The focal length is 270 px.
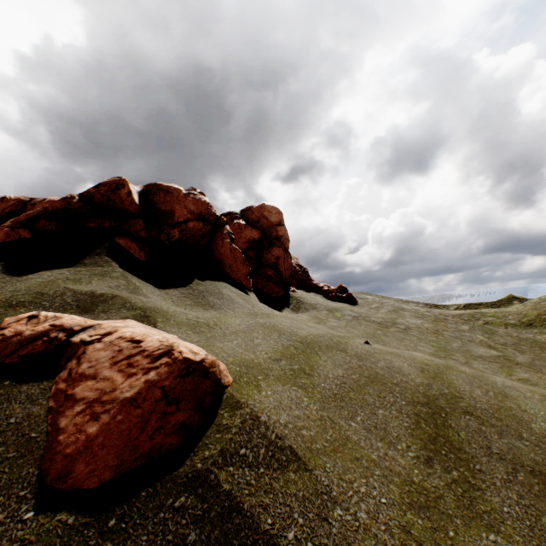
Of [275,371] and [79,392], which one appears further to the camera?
[275,371]

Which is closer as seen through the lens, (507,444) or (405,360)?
(507,444)

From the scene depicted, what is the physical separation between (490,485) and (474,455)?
59 cm

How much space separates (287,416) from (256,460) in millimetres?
1035

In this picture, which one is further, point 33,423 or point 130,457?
point 33,423

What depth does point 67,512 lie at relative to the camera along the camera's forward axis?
9.81 feet

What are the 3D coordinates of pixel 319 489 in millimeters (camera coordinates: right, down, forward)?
(612, 2848, 3596)

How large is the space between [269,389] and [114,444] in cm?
264

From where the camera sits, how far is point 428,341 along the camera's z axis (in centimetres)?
1681

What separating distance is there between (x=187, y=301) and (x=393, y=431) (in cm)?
763

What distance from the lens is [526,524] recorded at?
4.47m

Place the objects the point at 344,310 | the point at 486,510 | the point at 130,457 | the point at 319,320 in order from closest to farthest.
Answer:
1. the point at 130,457
2. the point at 486,510
3. the point at 319,320
4. the point at 344,310

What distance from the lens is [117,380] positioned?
4.23 metres

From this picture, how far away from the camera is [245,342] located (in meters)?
7.32

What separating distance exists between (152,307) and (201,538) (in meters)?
5.72

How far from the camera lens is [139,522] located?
2961mm

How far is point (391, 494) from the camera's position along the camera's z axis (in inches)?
162

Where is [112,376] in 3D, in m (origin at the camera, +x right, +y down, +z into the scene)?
(-2.55, 1.64, 4.33)

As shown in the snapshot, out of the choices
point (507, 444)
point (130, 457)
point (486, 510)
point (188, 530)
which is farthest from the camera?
point (507, 444)

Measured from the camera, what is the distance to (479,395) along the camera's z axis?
7777 millimetres

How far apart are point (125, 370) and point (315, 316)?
537 inches

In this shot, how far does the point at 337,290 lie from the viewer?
25297 millimetres

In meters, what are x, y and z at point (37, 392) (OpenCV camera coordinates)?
(-3.80, 1.92, 4.41)
